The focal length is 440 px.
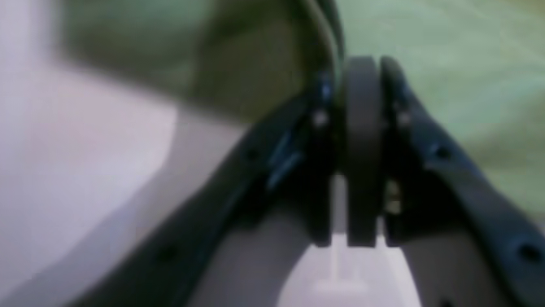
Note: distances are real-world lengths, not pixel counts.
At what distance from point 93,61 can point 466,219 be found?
5.89 inches

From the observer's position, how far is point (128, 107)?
173mm

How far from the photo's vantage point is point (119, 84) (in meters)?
0.173

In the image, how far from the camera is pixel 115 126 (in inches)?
6.80

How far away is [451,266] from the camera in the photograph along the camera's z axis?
0.072 meters

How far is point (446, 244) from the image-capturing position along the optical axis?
2.90 inches

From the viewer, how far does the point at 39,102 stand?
0.170 meters

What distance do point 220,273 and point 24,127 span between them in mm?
128

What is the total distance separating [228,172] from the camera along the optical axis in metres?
0.083

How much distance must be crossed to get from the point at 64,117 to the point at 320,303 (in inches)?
4.62

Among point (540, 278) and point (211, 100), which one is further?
point (211, 100)

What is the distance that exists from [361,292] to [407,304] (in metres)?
0.021

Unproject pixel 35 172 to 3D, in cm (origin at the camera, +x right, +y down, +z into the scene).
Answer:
(-7.8, 0.5, 16.8)

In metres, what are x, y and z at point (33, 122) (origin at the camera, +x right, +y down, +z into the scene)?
(-0.080, -0.012, 0.169)

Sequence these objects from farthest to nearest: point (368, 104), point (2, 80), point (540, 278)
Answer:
point (2, 80), point (368, 104), point (540, 278)

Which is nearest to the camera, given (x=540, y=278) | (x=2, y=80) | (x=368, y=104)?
(x=540, y=278)

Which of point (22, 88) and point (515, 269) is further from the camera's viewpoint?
point (22, 88)

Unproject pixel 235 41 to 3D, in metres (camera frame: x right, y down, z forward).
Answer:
(-0.014, -0.043, 0.173)

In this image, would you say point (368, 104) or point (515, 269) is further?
point (368, 104)

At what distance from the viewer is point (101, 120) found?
0.172m

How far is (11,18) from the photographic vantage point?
0.560 feet

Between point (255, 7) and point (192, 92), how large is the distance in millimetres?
41

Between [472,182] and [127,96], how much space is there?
0.445 feet
